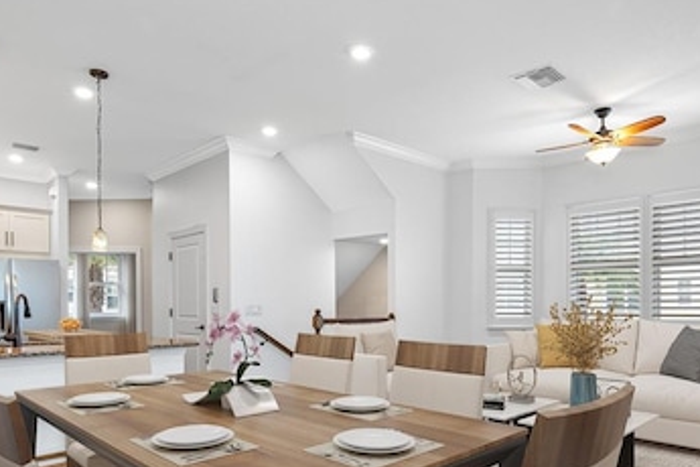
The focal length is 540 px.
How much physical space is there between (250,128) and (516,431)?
4.24 meters

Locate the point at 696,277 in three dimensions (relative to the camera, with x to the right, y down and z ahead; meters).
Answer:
(3.41, 0.44, 5.13)

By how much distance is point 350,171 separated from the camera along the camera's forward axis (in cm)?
578

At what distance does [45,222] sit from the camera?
721cm

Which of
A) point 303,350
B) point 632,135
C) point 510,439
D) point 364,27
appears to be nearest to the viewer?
point 510,439

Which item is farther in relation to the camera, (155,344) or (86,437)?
(155,344)

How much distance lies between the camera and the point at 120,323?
26.8 ft

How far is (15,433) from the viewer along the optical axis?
3.13 feet

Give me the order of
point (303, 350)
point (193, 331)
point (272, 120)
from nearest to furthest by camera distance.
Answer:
point (303, 350) < point (272, 120) < point (193, 331)

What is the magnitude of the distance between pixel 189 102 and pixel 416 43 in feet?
6.58

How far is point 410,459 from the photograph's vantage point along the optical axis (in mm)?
1300

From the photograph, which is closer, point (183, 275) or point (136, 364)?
point (136, 364)

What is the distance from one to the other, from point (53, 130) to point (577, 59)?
4561 millimetres

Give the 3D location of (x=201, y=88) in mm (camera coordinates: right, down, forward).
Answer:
(-1101, -1051, 4257)

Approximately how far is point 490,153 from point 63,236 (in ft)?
17.3

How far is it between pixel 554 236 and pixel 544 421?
582cm

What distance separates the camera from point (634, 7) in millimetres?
3069

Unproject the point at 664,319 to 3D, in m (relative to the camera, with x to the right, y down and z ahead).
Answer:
(3.20, 0.89, 5.26)

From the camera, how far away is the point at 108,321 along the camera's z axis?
818 centimetres

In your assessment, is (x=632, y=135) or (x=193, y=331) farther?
(x=193, y=331)

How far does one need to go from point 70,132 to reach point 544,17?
435 centimetres

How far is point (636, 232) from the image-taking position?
220 inches

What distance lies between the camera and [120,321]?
322 inches
